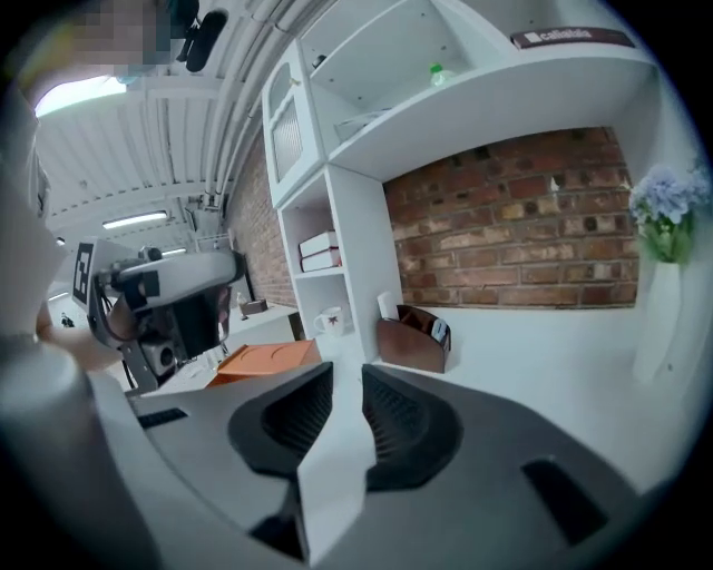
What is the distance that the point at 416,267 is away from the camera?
1.850ft

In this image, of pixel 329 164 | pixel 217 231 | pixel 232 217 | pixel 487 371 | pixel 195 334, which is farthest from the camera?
pixel 217 231

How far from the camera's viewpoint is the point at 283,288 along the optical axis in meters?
1.45

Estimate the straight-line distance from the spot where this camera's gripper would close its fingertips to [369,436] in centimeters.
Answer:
22.2

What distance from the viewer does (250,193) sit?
160.7cm

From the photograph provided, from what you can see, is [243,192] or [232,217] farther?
[232,217]

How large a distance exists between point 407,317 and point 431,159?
42.8 cm

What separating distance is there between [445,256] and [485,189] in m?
0.23

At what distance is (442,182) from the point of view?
422mm

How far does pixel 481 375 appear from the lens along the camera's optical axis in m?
0.26

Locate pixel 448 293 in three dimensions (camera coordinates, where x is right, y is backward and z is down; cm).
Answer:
(33.5, -50.1, 2.9)

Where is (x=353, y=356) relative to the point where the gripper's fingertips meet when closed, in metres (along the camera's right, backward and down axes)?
(0.029, -0.346, 0.151)

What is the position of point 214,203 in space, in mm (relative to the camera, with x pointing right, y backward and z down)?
(-2268, -2306, -1408)

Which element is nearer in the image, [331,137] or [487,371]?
[487,371]

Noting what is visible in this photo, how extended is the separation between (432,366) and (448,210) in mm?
435

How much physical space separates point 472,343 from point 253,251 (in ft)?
7.19

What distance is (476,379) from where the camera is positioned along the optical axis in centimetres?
26.2

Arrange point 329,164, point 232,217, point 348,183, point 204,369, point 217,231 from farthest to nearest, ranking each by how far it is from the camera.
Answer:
point 217,231
point 232,217
point 204,369
point 348,183
point 329,164

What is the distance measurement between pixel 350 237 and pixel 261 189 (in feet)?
4.91

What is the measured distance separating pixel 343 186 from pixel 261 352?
19.17 inches

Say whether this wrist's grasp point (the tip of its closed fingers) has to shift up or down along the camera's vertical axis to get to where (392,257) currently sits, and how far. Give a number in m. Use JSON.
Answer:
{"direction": "up", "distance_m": 0.135}

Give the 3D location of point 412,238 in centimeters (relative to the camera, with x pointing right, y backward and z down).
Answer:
(23.0, -54.7, -15.8)

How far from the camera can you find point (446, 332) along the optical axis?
357mm

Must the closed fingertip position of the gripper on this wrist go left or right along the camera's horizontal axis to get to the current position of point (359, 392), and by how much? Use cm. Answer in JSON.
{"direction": "right", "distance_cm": 3.5}

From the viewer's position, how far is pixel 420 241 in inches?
20.78

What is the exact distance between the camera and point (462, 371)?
0.30m
